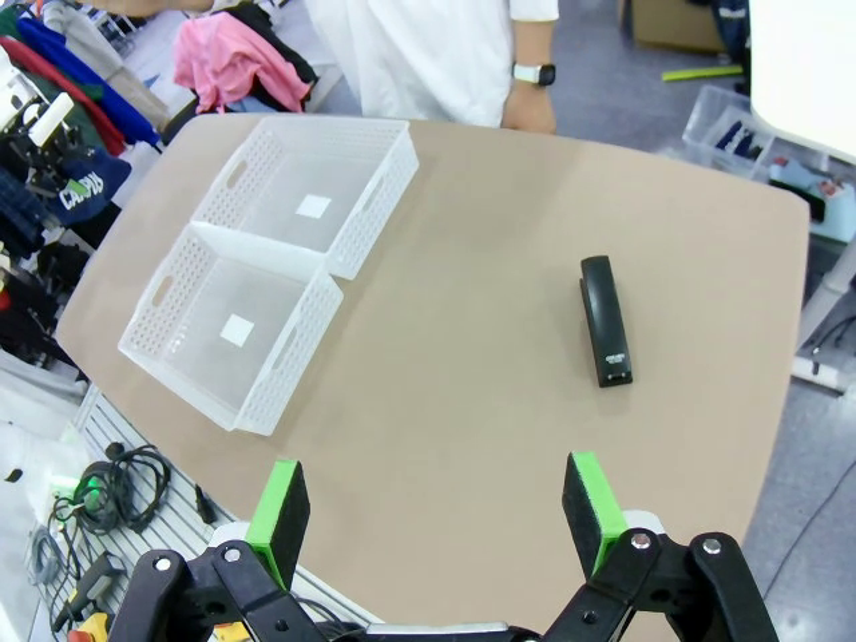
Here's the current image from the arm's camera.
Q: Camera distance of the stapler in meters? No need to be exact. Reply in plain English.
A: The camera depth at the stapler is 0.42 metres.
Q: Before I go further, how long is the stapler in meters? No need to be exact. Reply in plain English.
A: The longest measurement of the stapler is around 0.12 metres.
